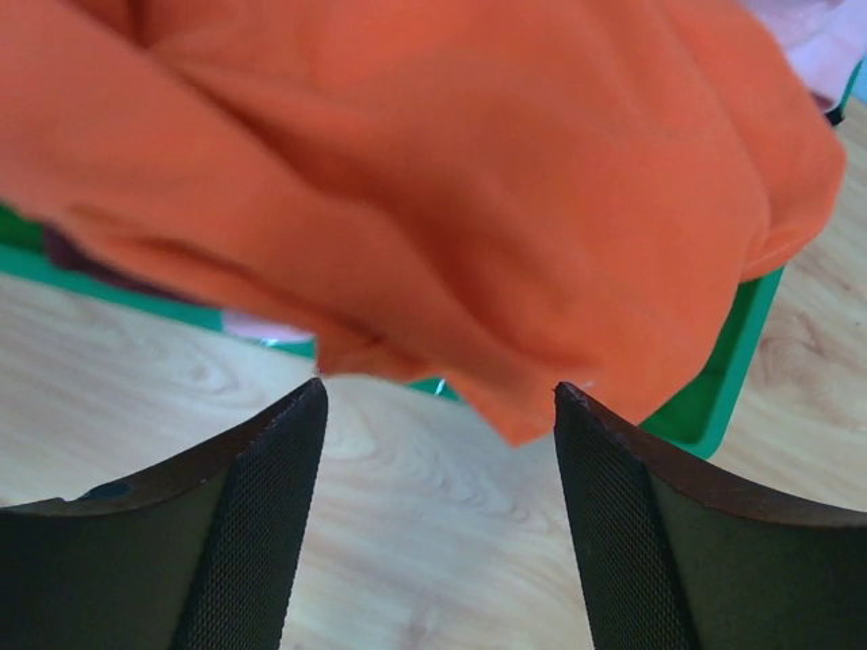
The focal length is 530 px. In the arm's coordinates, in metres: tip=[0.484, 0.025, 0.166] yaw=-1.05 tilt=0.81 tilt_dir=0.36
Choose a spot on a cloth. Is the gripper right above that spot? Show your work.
Cloth: pixel (507, 199)
Going straight down, the gripper lands at: (398, 348)
Error right in the picture ≈ 0.025 m
Error up in the picture ≈ 0.061 m
Picture right, in the arm's axes = (cos(yaw), sin(yaw)) = (cos(-1.05), sin(-1.05)) = (0.498, -0.867)
Picture up, in the arm's axes = (-sin(yaw), cos(yaw)) = (0.867, 0.498)
Move = error right · picture right + error up · picture up = 0.025 · (0.498, -0.867) + 0.061 · (0.867, 0.498) = (0.065, 0.009) m
New position = tip + move = (0.484, 0.025) + (0.065, 0.009) = (0.549, 0.034) m
Distance to move = √(0.065² + 0.009²) = 0.066 m
Lined up (within 0.02 m)? 0.066 ≥ 0.02, so no
